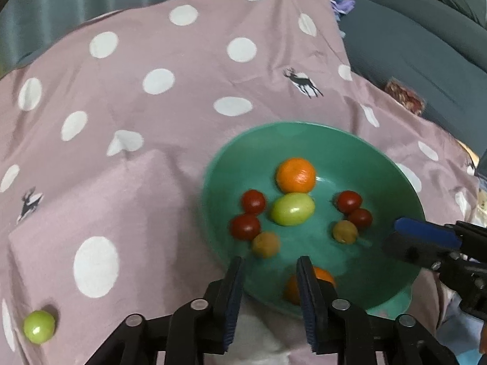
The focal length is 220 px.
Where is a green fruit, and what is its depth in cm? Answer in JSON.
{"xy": [293, 208], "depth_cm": 22.4}
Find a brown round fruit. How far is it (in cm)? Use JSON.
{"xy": [346, 232], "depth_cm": 23.1}
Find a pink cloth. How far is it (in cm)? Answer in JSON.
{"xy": [114, 124], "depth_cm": 30.2}
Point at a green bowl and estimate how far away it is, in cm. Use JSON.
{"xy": [372, 280], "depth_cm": 20.1}
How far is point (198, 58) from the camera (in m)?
0.40
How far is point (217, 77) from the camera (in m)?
0.41
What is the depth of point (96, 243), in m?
0.19
